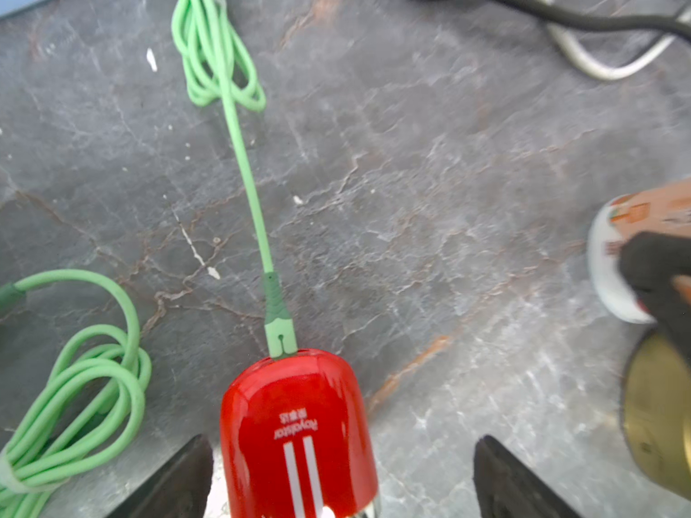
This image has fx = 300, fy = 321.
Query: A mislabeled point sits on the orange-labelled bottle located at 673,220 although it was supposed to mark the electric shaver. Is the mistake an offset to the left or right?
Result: right
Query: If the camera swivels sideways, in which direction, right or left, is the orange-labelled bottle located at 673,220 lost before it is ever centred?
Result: left
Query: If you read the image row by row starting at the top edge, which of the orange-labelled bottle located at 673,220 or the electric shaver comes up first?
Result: the orange-labelled bottle
